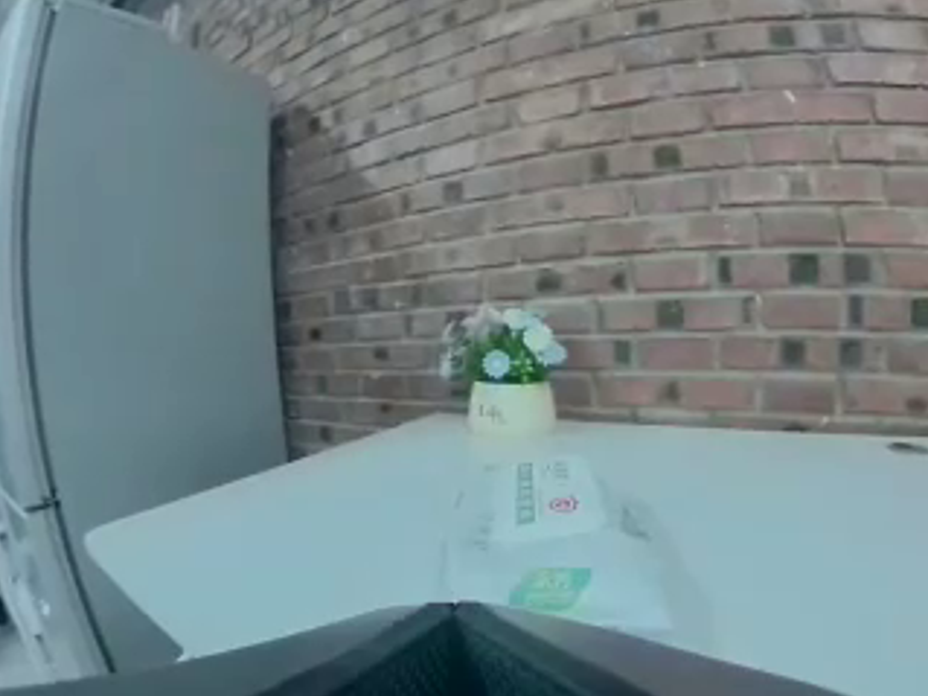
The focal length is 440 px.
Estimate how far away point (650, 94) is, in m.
0.56
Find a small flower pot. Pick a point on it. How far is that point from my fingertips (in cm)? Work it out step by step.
Where the fingertips would meet: at (447, 589), depth ≈ 10.7 cm
Small flower pot: at (507, 403), depth ≈ 58.9 cm
Forward = object depth - fingertip depth = 58.9 - 10.7 = 48.2 cm
Right of the fingertips ≈ 5.2 cm
Down from the fingertips ≈ -2.5 cm
Straight-line distance = sqrt(forward^2 + right^2 + down^2) = sqrt(48.2^2 + 5.2^2 + (-2.5)^2) = 48.5 cm
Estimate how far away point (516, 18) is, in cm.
62.3
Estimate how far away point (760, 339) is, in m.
0.55
